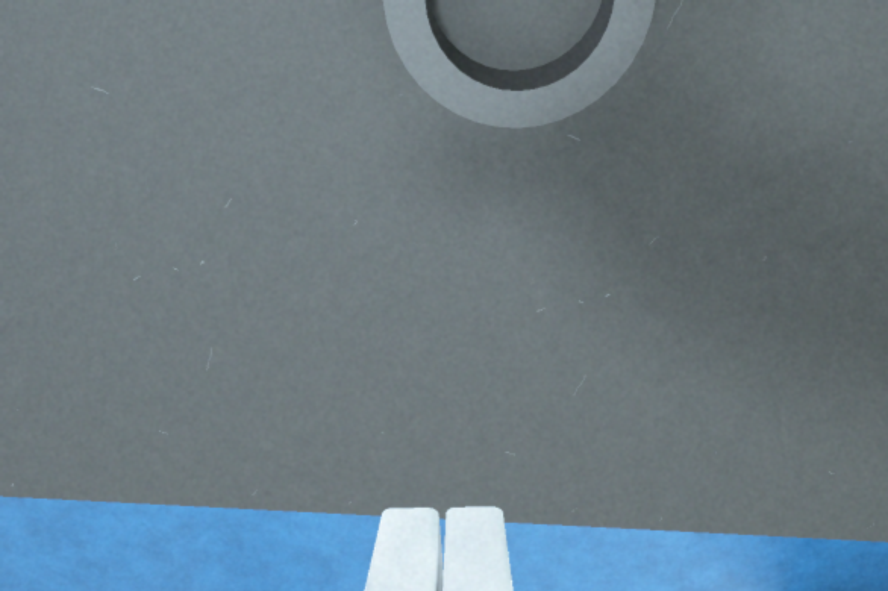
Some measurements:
<question>In this picture, the spot at pixel (212, 190) is left of the gripper or right? Answer in JSON.</question>
<answer>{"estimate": "left"}</answer>
<question>How far is it from the fingertips to the spot at pixel (729, 338) in inches? Round it. Answer in JSON.</question>
<answer>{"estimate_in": 15}</answer>
<question>How much farther forward along the tool axis is the spot at pixel (446, 35) than the fingertips in inches? Round it. Answer in JSON.</question>
<answer>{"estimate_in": 11}</answer>
